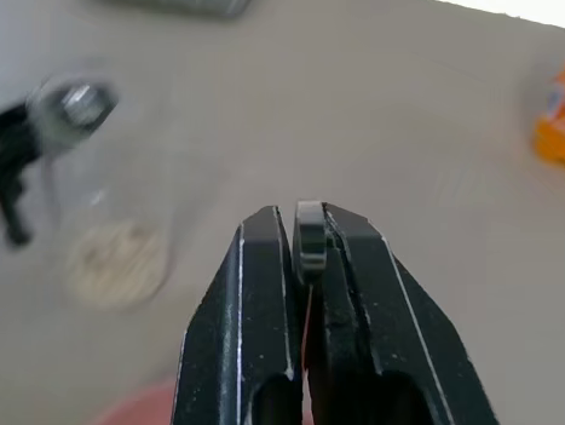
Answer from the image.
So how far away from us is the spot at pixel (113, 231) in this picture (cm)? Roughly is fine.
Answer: 33 cm
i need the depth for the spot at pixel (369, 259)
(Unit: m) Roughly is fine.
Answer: 0.07 m
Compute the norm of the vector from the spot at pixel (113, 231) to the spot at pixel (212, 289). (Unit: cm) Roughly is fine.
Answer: 28 cm
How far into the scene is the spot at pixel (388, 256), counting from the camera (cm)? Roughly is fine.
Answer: 8 cm
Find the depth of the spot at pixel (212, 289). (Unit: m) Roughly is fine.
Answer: 0.07 m
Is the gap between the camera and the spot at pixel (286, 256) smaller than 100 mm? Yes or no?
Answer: yes
